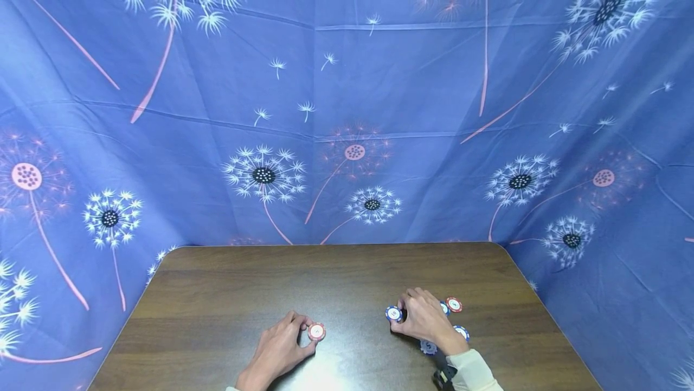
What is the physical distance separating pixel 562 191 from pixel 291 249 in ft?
2.489

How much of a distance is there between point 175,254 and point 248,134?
0.492 m

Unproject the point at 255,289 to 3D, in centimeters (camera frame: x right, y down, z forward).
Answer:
(-21.8, 26.5, 64.6)

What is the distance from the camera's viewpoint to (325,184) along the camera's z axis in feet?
1.935

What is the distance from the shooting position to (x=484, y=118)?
48.4cm

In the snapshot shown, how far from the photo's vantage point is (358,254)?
751 mm

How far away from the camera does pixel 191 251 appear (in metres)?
0.728

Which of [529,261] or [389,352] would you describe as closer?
[389,352]

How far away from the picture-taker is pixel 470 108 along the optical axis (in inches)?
18.26

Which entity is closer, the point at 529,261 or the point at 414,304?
the point at 414,304

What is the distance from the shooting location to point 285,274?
68.8cm

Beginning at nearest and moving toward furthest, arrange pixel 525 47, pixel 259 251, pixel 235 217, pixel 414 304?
pixel 525 47
pixel 414 304
pixel 235 217
pixel 259 251

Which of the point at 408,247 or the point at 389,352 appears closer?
the point at 389,352

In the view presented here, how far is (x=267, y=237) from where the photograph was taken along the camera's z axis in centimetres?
73.1

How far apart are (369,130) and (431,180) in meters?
0.214

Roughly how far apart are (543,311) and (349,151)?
2.185 ft

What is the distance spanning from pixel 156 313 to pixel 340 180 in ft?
1.787

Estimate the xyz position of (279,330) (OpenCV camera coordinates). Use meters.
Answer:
(-0.123, 0.297, 0.502)

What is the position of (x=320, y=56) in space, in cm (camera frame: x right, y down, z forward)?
(-3.1, -24.2, 39.4)

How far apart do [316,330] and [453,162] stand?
516mm

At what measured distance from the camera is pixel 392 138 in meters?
0.510

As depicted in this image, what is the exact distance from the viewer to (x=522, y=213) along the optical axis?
0.727 meters

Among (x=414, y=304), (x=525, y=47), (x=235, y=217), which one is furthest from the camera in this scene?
(x=235, y=217)
